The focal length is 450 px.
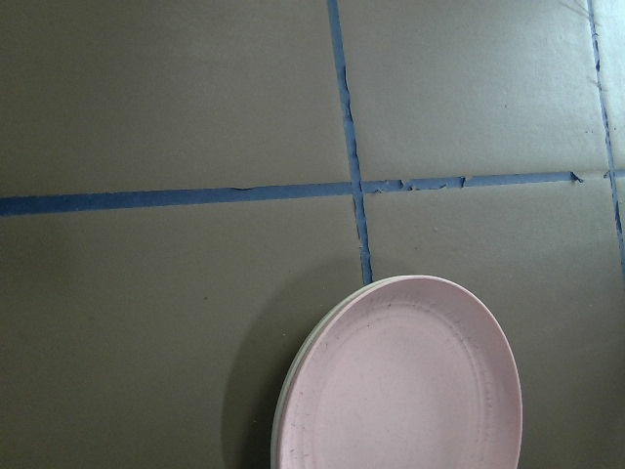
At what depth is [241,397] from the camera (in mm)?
302

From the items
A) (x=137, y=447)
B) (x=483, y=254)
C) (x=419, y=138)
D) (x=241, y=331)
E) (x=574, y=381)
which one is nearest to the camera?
(x=137, y=447)

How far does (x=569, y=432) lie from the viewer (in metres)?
0.479

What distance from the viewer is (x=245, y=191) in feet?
1.031

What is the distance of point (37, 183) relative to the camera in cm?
25.2

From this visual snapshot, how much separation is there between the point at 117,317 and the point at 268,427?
125 millimetres

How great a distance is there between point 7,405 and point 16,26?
20.7cm

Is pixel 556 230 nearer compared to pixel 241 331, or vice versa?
pixel 241 331

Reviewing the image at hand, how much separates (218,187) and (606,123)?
51.3 centimetres

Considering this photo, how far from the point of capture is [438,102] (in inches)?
16.37

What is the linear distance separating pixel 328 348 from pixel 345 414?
0.170 feet

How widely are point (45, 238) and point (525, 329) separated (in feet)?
1.395

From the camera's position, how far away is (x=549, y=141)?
0.499 meters

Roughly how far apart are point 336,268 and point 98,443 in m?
0.190

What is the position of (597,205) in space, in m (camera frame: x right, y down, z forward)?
(0.338, -0.037, 0.539)

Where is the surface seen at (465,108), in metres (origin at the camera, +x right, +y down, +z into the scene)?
(0.145, -0.122, 0.433)

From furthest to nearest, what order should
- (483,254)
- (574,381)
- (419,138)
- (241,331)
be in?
(574,381) → (483,254) → (419,138) → (241,331)

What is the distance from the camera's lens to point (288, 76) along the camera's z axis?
338 millimetres

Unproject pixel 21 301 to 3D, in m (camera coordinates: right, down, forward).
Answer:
(-0.157, 0.035, 0.245)

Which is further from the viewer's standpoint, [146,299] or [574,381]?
[574,381]

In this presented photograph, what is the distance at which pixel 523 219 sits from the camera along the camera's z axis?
18.36 inches

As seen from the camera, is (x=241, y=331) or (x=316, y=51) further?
(x=316, y=51)

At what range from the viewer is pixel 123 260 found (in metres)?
0.272
